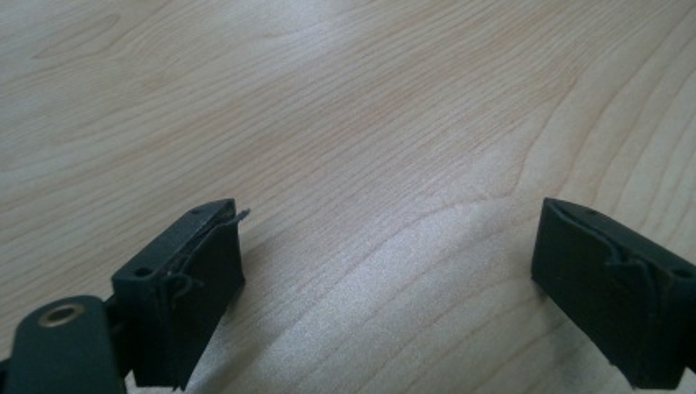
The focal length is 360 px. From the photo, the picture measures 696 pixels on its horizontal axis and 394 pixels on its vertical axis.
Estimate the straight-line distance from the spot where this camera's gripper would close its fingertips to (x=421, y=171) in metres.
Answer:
0.021

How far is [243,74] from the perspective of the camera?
0.135 metres

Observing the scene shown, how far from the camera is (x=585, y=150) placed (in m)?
0.118

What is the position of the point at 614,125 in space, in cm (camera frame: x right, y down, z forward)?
(9.2, -2.5, 12.2)

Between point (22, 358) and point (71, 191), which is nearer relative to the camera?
point (22, 358)

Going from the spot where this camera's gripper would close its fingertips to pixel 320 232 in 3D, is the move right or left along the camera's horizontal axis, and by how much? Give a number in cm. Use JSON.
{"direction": "left", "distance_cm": 1.8}

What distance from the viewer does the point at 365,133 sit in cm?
12.2

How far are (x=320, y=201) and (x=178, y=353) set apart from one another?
0.191 ft

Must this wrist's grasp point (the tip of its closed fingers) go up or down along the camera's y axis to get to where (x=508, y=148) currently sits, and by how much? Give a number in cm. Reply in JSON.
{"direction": "up", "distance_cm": 2.3}

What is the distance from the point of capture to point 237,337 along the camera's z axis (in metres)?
0.093

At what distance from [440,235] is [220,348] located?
0.221ft

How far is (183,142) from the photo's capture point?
12.1cm

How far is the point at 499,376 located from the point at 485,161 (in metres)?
0.063

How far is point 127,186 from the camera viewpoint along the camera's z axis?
0.114 metres

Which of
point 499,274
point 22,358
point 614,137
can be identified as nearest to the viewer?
point 22,358

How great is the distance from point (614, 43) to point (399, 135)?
9.9 cm

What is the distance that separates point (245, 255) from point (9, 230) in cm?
7.4

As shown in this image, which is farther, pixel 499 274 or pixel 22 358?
pixel 499 274

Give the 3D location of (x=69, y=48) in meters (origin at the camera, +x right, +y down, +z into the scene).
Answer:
(-0.113, -0.060, 0.143)

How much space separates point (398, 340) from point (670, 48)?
15.6cm

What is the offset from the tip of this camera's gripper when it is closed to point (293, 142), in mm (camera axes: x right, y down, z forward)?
(-28, -26, 7)

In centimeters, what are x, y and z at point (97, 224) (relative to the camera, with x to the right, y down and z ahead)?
(-7.7, 0.8, 10.8)

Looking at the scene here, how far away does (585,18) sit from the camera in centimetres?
14.7

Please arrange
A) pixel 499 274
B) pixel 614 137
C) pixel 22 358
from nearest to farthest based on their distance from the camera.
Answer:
pixel 22 358 → pixel 499 274 → pixel 614 137

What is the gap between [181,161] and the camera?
0.387 feet

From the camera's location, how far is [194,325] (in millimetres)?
69

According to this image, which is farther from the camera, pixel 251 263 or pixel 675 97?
pixel 675 97
